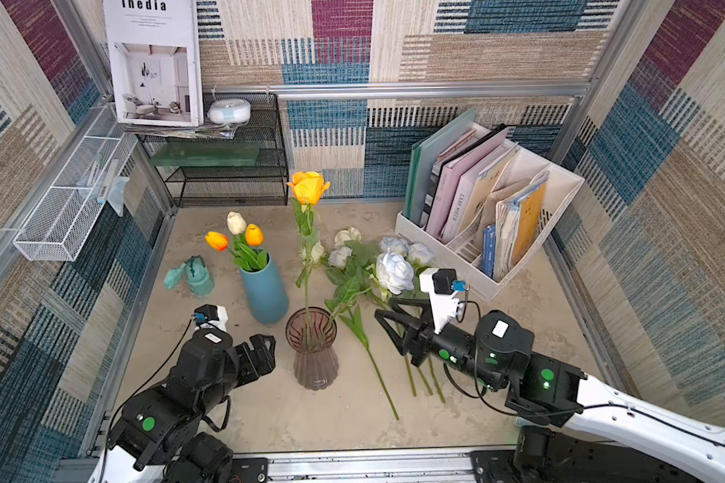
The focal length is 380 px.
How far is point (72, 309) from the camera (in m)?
0.820
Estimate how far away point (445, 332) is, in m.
0.570
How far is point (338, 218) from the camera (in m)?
1.193
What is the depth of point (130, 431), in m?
0.468
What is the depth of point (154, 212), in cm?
120.0
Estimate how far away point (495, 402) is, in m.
0.846
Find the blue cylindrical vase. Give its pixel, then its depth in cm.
(263, 286), 81.3 cm
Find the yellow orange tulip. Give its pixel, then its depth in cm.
(254, 235), 72.2 cm
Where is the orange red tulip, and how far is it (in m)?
(219, 241), 0.743 m
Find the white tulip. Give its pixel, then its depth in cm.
(236, 224), 74.6 cm
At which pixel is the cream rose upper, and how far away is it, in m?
(351, 234), 1.091 m
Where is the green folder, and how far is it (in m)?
(417, 193), 1.001 m
